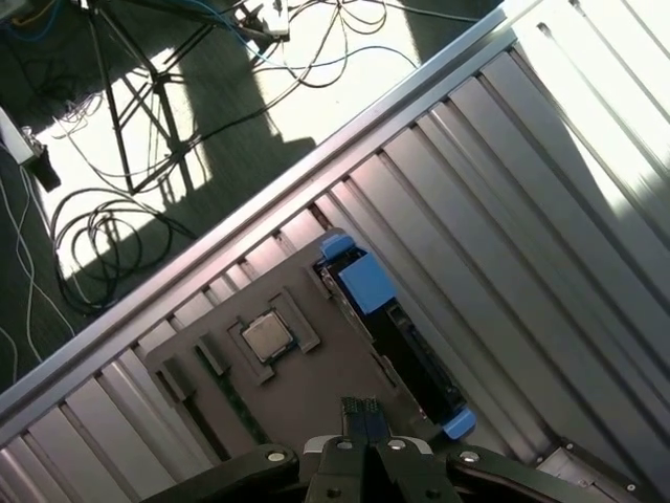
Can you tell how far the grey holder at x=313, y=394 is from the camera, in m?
0.356 metres.

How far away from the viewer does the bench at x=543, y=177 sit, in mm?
Somewhere near 382 millimetres.

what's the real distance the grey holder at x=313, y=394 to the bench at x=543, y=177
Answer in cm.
About 28.8 centimetres, straight-line.

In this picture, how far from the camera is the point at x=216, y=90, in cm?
Close to 123.2 centimetres.

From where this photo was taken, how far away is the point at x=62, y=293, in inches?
Approximately 47.3 inches.

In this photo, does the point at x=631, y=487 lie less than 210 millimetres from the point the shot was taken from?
nope

